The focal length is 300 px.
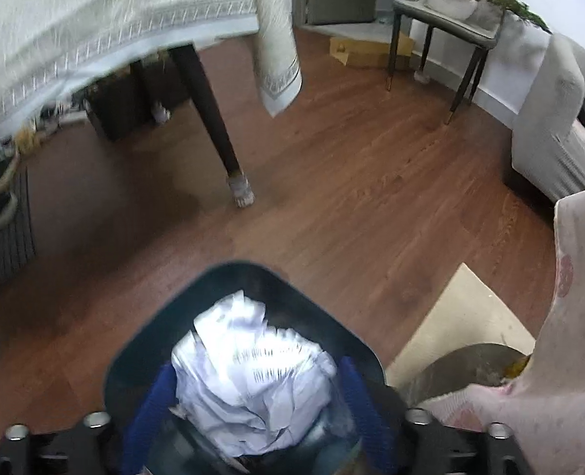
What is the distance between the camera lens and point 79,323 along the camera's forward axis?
1.697 feet

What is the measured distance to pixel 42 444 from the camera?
1.87 inches

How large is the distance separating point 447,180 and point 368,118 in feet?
1.171

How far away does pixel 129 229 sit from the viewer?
0.667 m

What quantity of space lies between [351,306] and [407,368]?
0.171m

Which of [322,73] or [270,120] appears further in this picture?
[322,73]

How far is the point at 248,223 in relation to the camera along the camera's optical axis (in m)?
0.689

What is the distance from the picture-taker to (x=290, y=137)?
0.893 meters

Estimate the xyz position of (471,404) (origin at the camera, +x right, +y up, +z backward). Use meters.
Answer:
(0.103, -0.086, -0.124)

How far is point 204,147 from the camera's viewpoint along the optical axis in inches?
33.54

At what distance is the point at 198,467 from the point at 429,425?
435 mm

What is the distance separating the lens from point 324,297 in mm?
592

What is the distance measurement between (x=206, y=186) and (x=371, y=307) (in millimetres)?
504

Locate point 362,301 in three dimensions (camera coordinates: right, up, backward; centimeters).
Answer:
(14.5, -12.7, -59.0)

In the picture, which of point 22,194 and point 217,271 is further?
point 22,194

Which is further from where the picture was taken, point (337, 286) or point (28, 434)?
point (337, 286)

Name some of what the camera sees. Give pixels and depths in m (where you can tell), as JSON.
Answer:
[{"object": "crumpled white paper wad", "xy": [253, 385]}, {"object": "dark teal trash bin", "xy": [142, 341], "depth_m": 0.257}]

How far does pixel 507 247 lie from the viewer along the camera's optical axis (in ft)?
2.316
